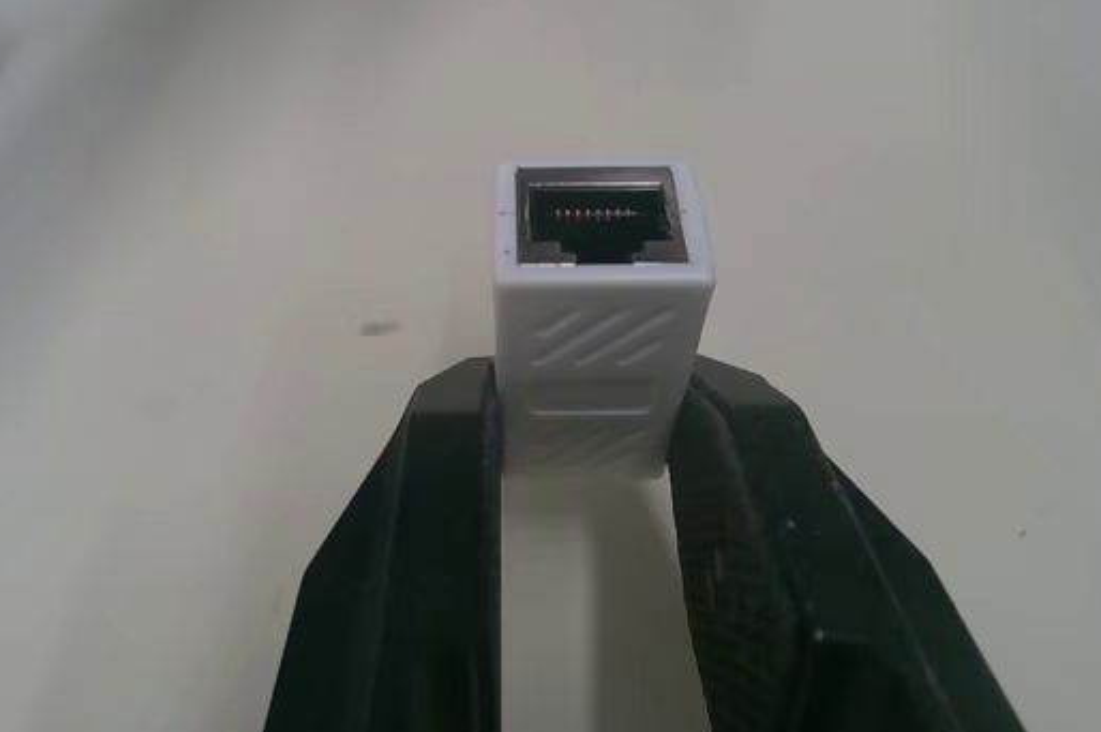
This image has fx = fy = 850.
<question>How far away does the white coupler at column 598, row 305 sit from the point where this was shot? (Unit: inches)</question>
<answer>3 in</answer>
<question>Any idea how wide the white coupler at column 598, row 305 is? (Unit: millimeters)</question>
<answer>20 mm</answer>
